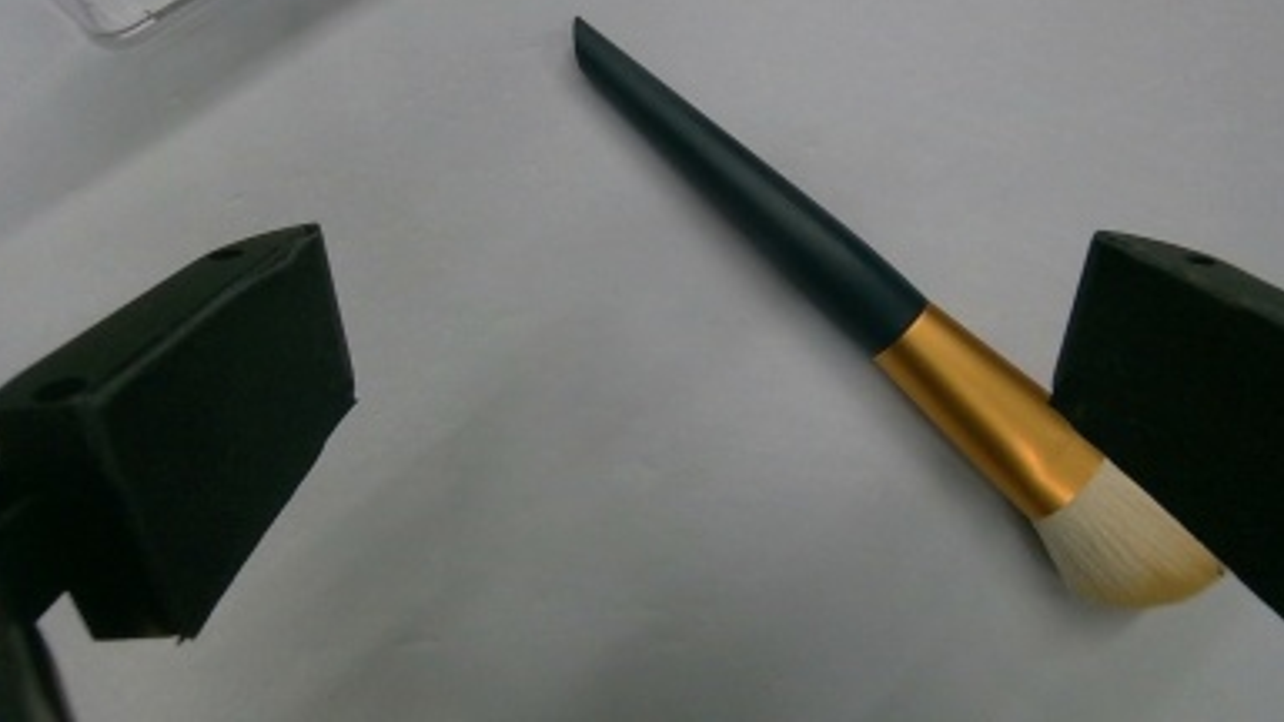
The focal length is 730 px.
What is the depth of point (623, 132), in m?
0.169
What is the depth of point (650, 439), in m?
0.154
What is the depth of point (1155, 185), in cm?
17.9
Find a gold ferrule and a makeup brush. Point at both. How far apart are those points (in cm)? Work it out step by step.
Gold ferrule: pixel (964, 386), depth ≈ 14.8 cm
Makeup brush: pixel (1131, 563), depth ≈ 14.4 cm
Offset across the image ≈ 4.8 cm
Depth offset = 14.8 - 14.4 = 0.4 cm
Straight-line distance = √(offset across the image² + depth offset²) = √(4.8² + 0.4²) = 4.8 cm
